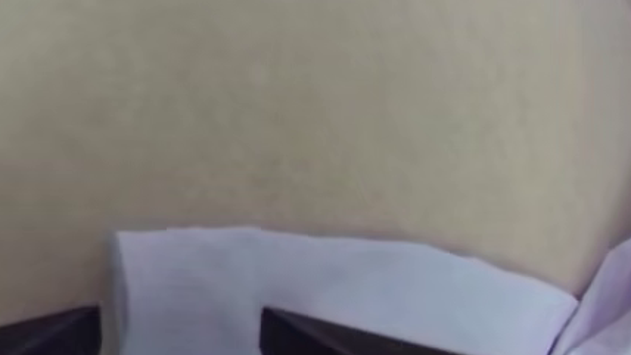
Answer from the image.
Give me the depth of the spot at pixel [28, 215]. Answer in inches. 4.4 inches
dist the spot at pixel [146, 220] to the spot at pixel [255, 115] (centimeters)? 4.7 centimeters
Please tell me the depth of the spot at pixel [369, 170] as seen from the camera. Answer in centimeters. 17.6 centimeters
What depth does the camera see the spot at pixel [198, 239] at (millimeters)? 137 millimeters
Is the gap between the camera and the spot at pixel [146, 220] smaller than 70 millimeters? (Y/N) N
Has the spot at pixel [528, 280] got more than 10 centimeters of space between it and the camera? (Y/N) Y
